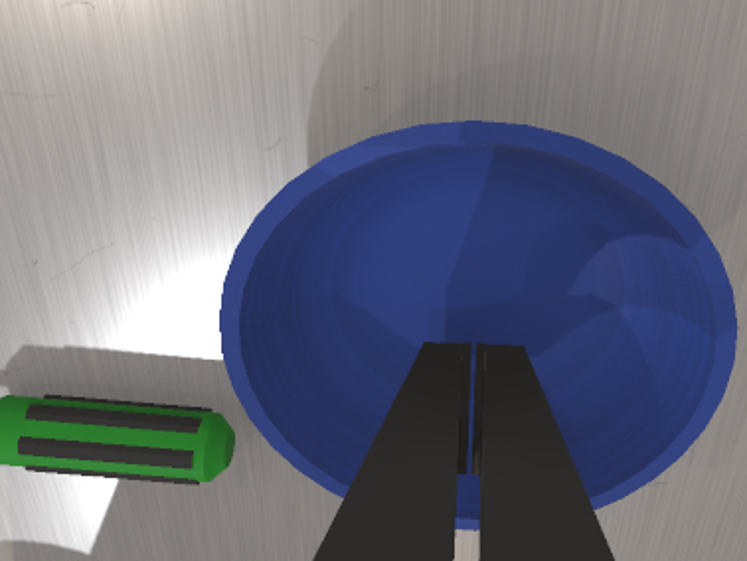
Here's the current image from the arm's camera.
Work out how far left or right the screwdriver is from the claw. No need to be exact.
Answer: 73 mm left
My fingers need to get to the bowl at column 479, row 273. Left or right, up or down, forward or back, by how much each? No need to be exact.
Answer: 1 mm right, 17 mm up, 6 mm forward
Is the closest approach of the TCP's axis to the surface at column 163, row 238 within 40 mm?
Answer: no
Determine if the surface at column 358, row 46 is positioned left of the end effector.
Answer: yes
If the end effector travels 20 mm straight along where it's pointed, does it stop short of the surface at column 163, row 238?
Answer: no
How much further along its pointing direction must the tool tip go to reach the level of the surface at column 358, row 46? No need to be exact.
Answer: 10 mm
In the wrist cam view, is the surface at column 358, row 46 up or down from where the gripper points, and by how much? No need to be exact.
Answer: 54 mm up
